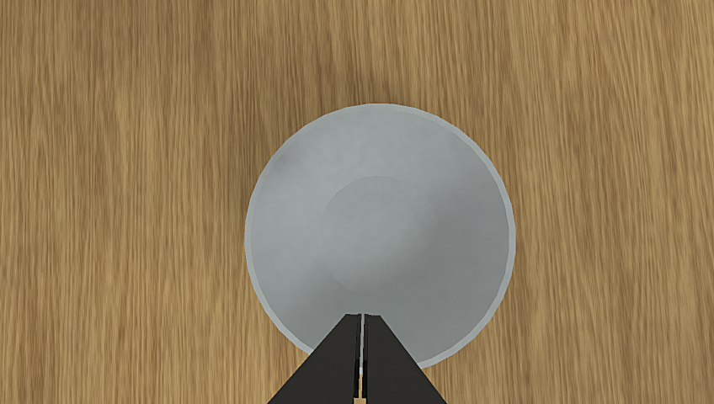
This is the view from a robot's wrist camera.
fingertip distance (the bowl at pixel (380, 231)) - 4 in
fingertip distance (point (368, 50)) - 7 in
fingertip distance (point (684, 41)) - 10 in
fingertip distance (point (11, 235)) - 9 in
